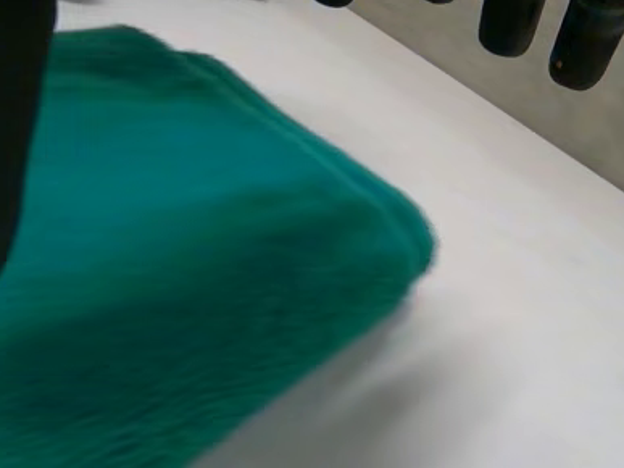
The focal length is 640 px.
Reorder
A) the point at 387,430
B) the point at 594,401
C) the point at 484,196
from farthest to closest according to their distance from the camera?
the point at 484,196, the point at 594,401, the point at 387,430

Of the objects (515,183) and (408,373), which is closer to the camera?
(408,373)

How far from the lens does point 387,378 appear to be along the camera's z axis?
9.63 inches

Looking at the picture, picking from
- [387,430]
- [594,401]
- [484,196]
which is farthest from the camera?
[484,196]

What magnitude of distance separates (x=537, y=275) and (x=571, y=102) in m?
0.346

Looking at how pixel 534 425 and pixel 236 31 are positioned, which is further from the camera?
pixel 236 31

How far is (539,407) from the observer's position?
26.8cm

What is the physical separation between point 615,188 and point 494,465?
47.7 centimetres

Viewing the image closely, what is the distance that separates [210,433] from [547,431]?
0.147 metres

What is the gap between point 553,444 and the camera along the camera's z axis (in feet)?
0.826

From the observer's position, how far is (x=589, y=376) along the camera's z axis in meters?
0.303

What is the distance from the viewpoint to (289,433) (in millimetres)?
204

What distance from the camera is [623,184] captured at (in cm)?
63.0

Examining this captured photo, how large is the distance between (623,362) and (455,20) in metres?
0.495

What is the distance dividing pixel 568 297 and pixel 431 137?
0.189 meters

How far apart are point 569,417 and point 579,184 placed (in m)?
0.357

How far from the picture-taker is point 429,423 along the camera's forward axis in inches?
9.20

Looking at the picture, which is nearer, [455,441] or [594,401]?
[455,441]

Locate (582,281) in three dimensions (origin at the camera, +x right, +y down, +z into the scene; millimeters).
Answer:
(167, 29, 391)

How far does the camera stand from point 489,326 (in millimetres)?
303

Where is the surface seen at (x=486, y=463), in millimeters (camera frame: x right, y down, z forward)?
(63, 83, 228)

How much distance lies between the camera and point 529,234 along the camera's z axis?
16.43 inches

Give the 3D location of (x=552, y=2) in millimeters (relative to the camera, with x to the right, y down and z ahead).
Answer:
(245, -236, 644)
